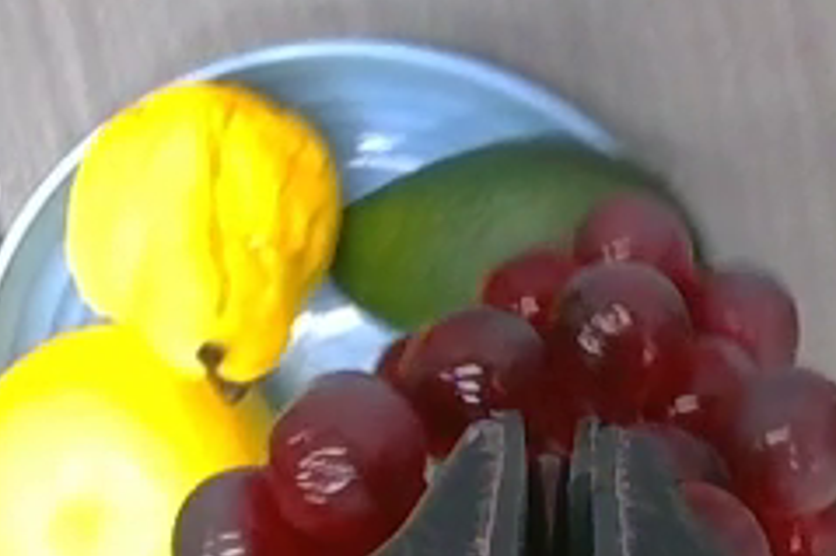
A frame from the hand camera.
Q1. Which side edge of the image is the lemon not nearer to than the avocado, left or right?
Options: left | right
A1. right

Q2. If the orange at pixel column 92, row 473 stays put and the avocado is nudged sideways toward it, is the avocado nudged left or right?
Options: right | left
A2. left

Q3. Is a rightward sweep from the image centre the one that risks meeting the orange at pixel column 92, row 473?
Options: no | yes
A3. no

Q4. If someone viewed this photo upside down, would the lemon look higher than the orange at pixel column 92, row 473 to them?
Options: no | yes
A4. no

Q5. Taking image rows numbered from the top, is the row of the orange at pixel column 92, row 473 minus the row of the avocado negative or positive?
Options: negative | positive
A5. positive

Q6. When the lemon is dragged toward the photo's centre, which side of it leads, right or left?
Options: left | right
A6. right

